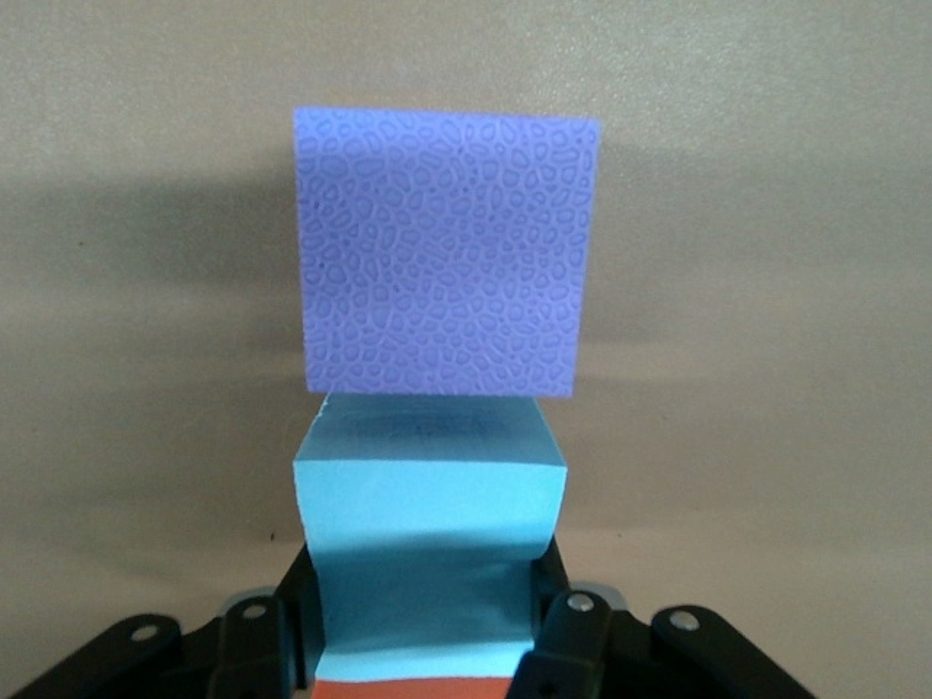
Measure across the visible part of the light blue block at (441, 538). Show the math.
Actual size ≈ 5.6 cm
Edges: (306, 538), (549, 538)
Apparent size = 549 − 306 = 243 px
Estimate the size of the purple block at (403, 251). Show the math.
Actual size ≈ 5.6 cm
Edges: (300, 249), (586, 255)
Apparent size = √((586 − 300)² + (255 − 249)²) = 286 px
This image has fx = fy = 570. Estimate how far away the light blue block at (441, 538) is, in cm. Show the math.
Depth = focal length × actual size / apparent size = 570 × 5.6 / 243 = 13.1 cm
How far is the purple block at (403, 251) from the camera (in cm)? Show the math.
Depth = focal length × actual size / apparent size = 570 × 5.6 / 286 = 11.2 cm
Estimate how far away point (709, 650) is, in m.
0.098
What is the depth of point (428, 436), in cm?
13.4
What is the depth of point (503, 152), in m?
0.106
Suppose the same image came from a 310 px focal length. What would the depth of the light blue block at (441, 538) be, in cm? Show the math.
Depth = focal length × actual size / apparent size = 310 × 5.6 / 243 = 7.1 cm
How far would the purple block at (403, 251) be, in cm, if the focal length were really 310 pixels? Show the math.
Depth = focal length × actual size / apparent size = 310 × 5.6 / 286 = 6.1 cm
